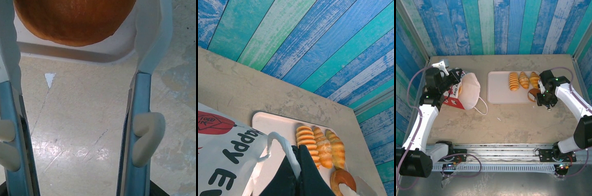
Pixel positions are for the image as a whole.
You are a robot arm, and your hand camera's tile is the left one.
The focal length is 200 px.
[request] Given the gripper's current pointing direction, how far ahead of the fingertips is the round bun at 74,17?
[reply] 6 cm
